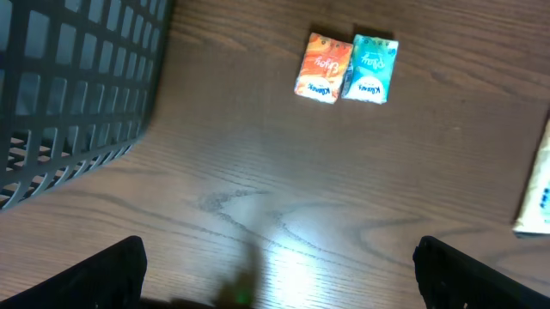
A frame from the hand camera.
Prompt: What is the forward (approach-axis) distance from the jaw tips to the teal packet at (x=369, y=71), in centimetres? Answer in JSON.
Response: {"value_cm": 26.5}

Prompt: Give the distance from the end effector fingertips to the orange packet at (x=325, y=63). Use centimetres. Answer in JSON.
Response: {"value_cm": 28.2}

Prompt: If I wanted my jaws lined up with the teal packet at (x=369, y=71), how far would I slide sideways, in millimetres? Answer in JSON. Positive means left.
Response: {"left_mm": -108}

